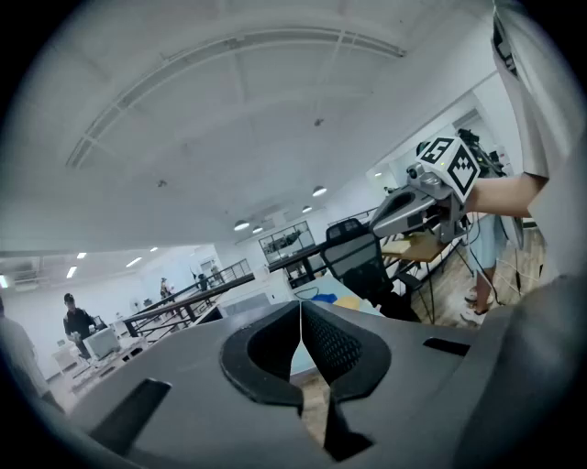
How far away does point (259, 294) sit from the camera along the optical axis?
0.734 metres

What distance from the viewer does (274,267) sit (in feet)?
4.131

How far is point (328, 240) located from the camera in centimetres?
121.7

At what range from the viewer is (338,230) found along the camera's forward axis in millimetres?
1229

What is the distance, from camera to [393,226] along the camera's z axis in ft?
0.593
